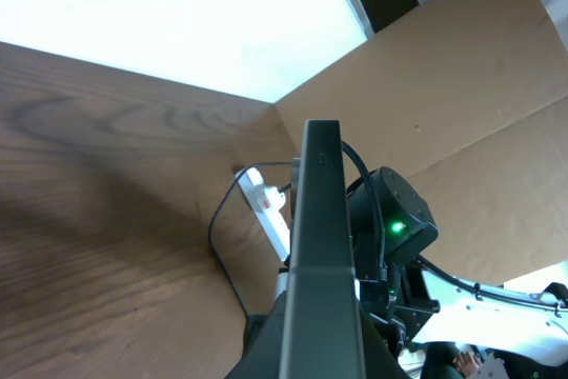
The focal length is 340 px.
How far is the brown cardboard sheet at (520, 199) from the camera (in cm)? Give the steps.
True size ~ 39.2 cm
Endpoints: (488, 136), (553, 263)
Size in the image = sqrt((553 - 488)**2 + (263 - 136)**2) = 143 px
Distance from the camera = focal length * true size / size in the image = 340 * 39.2 / 143 = 93.2 cm
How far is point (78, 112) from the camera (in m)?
0.434
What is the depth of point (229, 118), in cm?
79.7
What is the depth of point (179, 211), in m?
0.513
